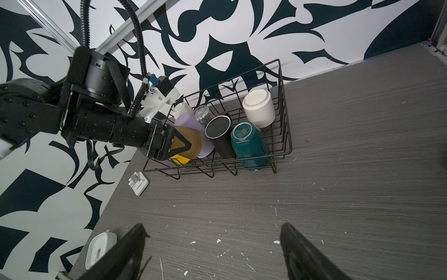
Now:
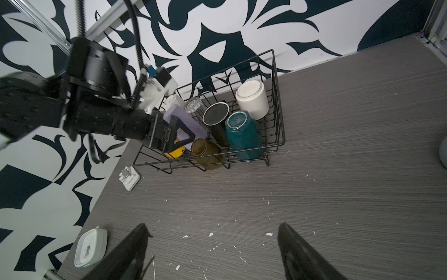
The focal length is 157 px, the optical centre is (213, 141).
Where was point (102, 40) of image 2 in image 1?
[115, 52]
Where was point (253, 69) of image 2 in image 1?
[259, 77]
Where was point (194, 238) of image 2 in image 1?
[202, 244]
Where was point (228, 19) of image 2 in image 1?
[235, 30]
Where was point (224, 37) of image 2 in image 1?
[231, 47]
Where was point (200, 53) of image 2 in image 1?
[208, 63]
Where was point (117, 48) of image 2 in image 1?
[129, 59]
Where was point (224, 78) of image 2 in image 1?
[231, 86]
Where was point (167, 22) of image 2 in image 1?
[177, 34]
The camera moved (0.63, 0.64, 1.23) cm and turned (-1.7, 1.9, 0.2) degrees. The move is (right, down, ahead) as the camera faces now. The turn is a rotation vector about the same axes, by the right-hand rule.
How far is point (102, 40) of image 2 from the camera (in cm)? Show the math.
Same point in image 1: (115, 52)
Lens distortion: small, but non-square pixels can throw off triangulation
Estimated depth: about 66.0 cm
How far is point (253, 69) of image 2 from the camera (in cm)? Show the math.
Same point in image 1: (259, 77)
Lens distortion: small, but non-square pixels can throw off triangulation
Estimated depth: about 62.5 cm
